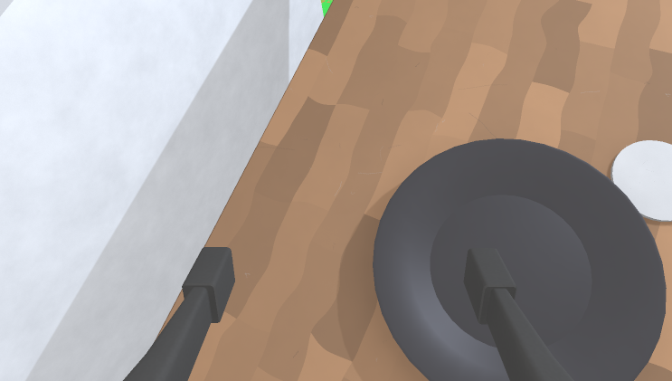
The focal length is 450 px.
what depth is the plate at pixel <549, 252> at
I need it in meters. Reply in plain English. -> Roughly 0.440m.
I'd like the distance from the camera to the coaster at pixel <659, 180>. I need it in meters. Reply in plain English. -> 0.455m or so.
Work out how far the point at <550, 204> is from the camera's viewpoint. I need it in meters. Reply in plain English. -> The depth is 0.456m.
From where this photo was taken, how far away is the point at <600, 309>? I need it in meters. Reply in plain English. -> Its depth is about 0.413m.
